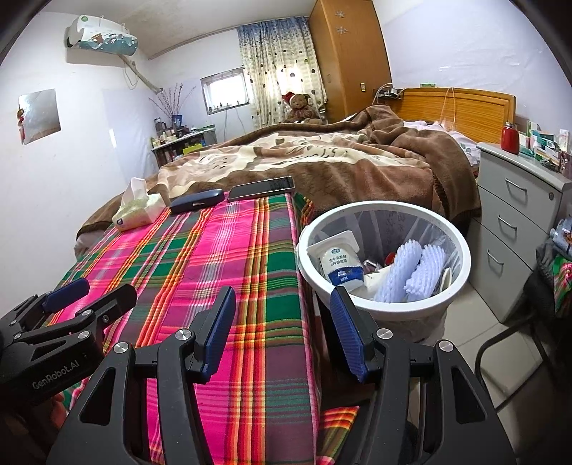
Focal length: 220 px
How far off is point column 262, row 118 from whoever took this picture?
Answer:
~2.379 m.
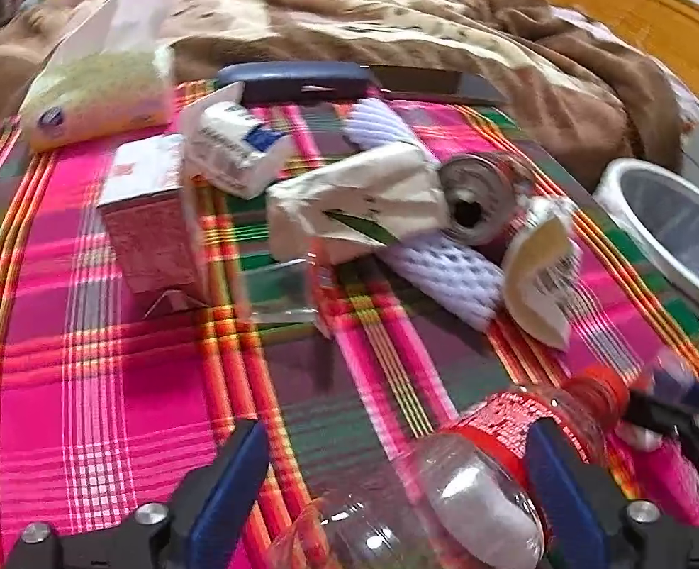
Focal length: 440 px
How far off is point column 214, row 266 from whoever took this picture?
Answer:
~0.235 m.
